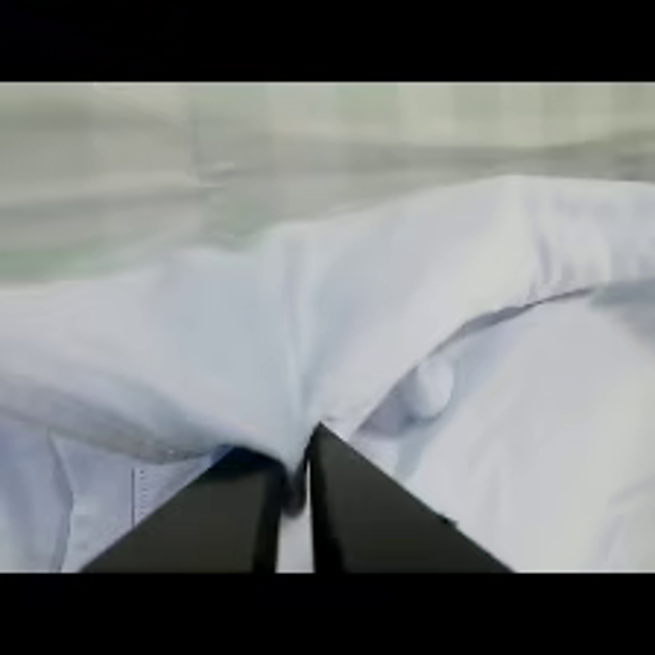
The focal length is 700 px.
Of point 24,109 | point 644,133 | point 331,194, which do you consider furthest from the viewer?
point 644,133

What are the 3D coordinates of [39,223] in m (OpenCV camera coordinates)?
(-0.089, -0.038, 0.234)

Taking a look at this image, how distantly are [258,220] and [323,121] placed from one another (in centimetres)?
5.6

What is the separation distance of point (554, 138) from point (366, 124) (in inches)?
5.85

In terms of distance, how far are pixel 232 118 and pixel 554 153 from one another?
0.221 metres

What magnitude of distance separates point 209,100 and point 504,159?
0.184 meters

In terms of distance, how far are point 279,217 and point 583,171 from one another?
234 mm

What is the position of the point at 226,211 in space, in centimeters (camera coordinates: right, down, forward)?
(-3.1, -5.0, 27.8)

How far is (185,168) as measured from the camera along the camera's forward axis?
0.266m

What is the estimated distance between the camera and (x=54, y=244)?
237 millimetres

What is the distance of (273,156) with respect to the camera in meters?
0.291

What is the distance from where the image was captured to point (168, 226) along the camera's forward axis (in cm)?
26.3

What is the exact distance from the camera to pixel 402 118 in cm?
33.4

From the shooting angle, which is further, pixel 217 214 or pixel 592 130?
pixel 592 130

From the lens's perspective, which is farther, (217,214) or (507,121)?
(507,121)

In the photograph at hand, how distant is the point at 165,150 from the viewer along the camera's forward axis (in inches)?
10.28

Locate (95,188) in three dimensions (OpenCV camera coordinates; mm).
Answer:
(-73, -52, 245)

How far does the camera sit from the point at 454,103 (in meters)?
0.356

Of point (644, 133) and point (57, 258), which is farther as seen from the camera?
point (644, 133)

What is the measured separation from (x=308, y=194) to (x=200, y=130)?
56 mm

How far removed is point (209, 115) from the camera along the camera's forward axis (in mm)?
271

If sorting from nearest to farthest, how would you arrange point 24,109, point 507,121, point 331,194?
point 24,109, point 331,194, point 507,121

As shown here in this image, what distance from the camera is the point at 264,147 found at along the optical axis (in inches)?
11.33
